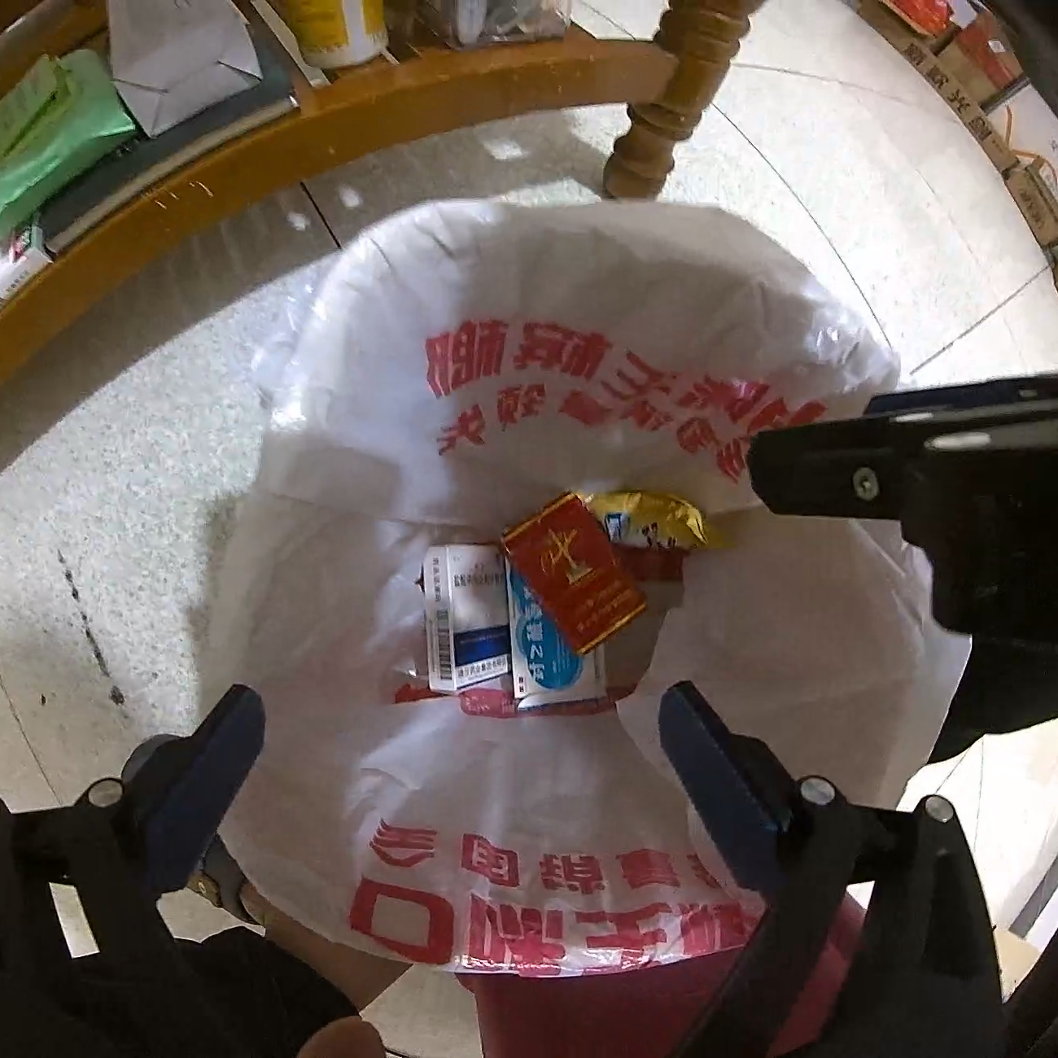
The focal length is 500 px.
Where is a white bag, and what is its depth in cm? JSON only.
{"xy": [480, 361], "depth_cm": 18.1}
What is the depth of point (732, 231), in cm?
10.8
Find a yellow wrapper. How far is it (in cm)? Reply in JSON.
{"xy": [638, 519], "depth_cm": 27.8}
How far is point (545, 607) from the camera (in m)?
0.290
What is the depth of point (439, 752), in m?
0.237
